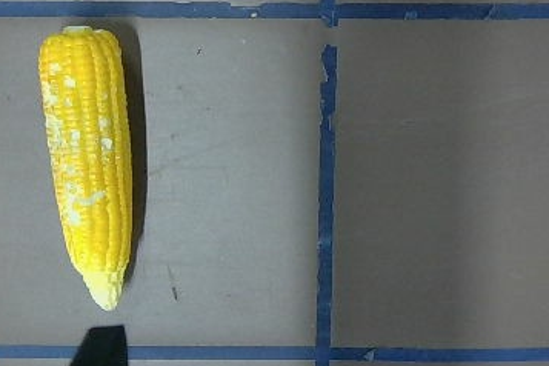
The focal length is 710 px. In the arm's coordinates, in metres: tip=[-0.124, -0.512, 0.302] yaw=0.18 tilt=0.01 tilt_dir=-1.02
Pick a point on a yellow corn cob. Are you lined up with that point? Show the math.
Yellow corn cob: pixel (83, 88)
Going straight down, the gripper lands at: (303, 111)
Gap right in the image ≈ -0.135 m
Gap up in the image ≈ 0.024 m
Image right, in the arm's axes = (cos(yaw), sin(yaw)) = (cos(0.18), sin(0.18)) = (0.984, 0.179)
Image up, in the arm's axes = (-sin(yaw), cos(yaw)) = (-0.179, 0.984)
Move = gap right × image right + gap up × image up = -0.135 × (0.984, 0.179) + 0.024 × (-0.179, 0.984) = (-0.137, -0.001) m
Target = tip + move = (-0.124, -0.512) + (-0.137, -0.001) = (-0.261, -0.513) m
Length of the move = √((-0.137)² + (-0.001)²) = 0.137 m
Lined up (within 0.02 m)? 0.137 ≥ 0.02, so no
